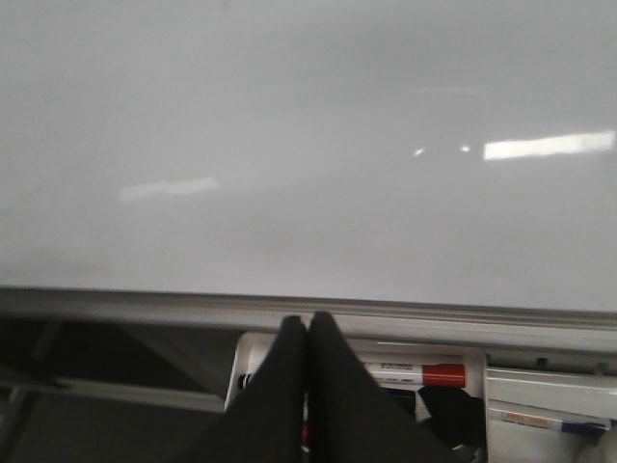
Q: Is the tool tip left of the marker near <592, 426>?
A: Yep.
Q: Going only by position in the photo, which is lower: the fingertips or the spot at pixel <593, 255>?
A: The fingertips.
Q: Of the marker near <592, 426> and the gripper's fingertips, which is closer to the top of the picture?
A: The gripper's fingertips.
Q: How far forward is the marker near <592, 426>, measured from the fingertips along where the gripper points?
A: 17.2cm.
